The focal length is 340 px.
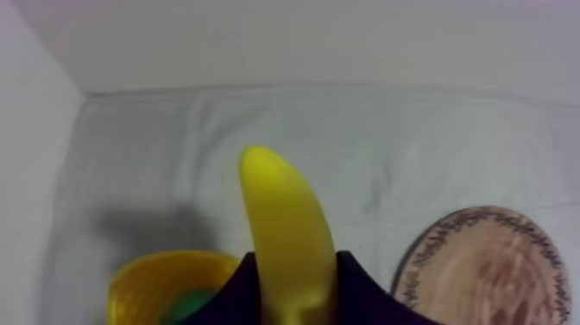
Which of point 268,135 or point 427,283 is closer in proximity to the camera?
point 427,283

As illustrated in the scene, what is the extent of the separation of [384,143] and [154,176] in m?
0.35

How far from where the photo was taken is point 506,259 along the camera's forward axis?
0.41 m

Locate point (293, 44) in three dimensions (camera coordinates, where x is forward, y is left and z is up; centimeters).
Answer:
(45.3, -0.6, 17.1)

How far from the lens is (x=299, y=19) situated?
1.347ft

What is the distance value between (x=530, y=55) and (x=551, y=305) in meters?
0.41

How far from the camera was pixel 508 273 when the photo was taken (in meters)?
0.40

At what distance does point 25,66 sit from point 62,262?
1.001 feet

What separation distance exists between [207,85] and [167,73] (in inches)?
2.80

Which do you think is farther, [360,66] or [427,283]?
[360,66]

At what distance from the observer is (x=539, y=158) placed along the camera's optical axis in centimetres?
48.0

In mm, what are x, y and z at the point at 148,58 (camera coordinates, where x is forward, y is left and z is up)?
(464, 218, 165)

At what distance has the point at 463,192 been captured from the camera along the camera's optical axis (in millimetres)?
461

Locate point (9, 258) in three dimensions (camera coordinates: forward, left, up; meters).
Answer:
(0.331, 0.394, -0.130)

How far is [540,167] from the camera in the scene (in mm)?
473

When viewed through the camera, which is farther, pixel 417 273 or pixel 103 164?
pixel 103 164

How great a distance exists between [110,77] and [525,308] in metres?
0.76

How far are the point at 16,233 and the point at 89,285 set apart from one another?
0.14m

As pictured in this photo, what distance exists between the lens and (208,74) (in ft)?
1.66

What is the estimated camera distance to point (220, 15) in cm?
40.2

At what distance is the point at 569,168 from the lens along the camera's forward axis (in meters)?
0.47
